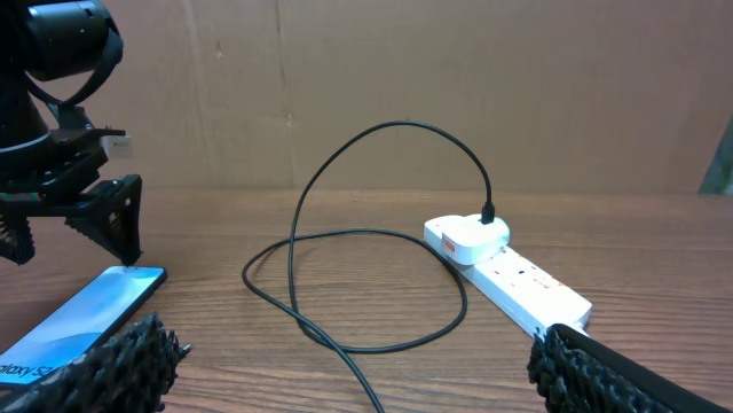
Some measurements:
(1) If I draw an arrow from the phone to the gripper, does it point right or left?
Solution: right
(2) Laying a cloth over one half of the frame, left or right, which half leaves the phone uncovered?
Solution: right
